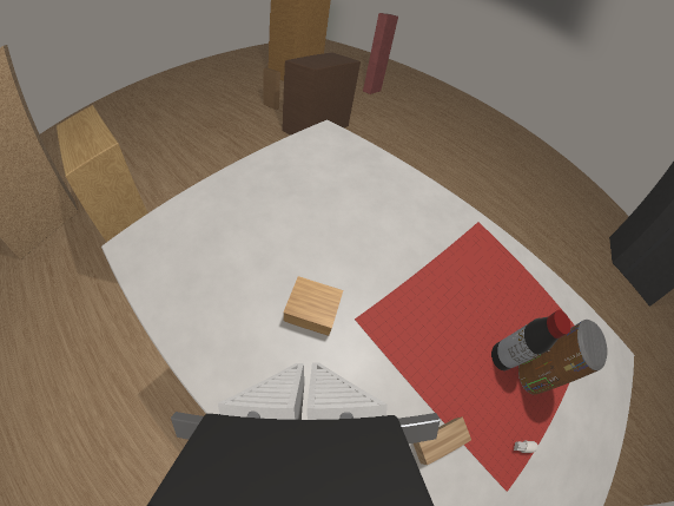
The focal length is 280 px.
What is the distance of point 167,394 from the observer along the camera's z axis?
3.046ft

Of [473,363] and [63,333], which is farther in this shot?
[63,333]

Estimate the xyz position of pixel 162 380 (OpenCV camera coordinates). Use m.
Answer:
(-0.743, 0.549, 0.957)

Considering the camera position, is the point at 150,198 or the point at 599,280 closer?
the point at 150,198

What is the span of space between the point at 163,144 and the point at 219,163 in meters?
0.65

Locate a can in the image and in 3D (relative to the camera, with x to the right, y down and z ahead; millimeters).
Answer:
(566,359), at (268, 123, 236)

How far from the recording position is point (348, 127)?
2.29 m

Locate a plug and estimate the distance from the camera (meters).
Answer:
[526,446], 0.243 meters

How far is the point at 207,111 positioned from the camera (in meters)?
2.24

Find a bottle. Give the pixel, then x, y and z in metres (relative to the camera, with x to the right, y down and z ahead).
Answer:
(530, 340), at (0.225, 0.100, 0.262)

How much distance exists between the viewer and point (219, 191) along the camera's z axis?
1.419 ft

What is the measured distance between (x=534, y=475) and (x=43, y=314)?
2.05 m

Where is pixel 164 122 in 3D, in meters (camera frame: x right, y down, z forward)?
(-1.600, -1.224, 2.083)

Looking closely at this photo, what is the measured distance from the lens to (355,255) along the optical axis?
39.6 centimetres

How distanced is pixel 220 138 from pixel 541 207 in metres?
2.88

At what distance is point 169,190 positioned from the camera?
5.201 ft

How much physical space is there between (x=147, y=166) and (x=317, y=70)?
1404 millimetres

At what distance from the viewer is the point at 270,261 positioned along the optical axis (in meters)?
0.37

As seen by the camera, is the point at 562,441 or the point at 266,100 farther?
the point at 266,100

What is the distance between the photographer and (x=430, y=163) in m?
2.16

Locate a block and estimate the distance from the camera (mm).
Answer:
(312, 306), 312 mm
